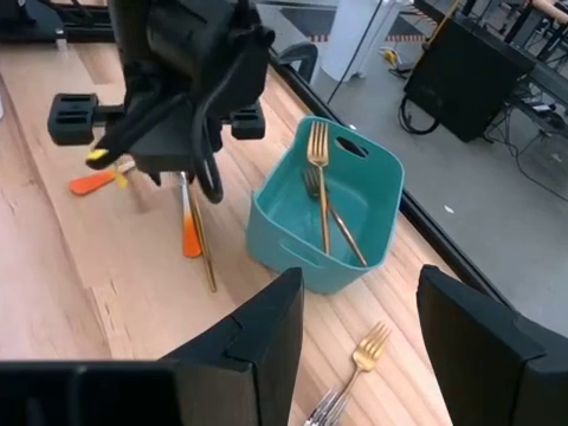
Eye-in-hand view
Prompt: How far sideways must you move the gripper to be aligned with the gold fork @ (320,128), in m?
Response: Seen from the wrist camera, the gold fork @ (320,128) is offset from the fingertips by 0.022 m left.

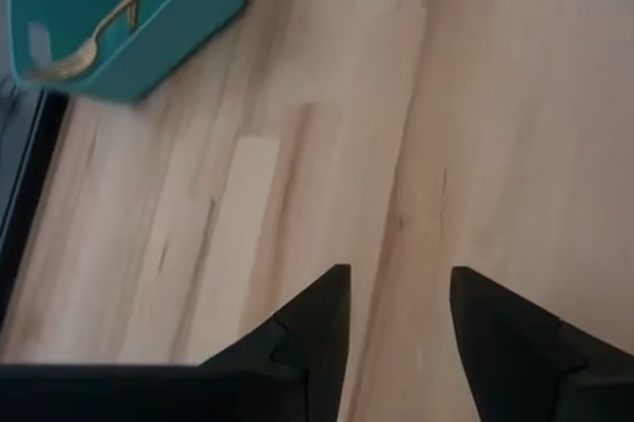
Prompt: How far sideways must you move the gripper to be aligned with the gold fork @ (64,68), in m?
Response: Seen from the wrist camera, the gold fork @ (64,68) is offset from the fingertips by 0.255 m left.

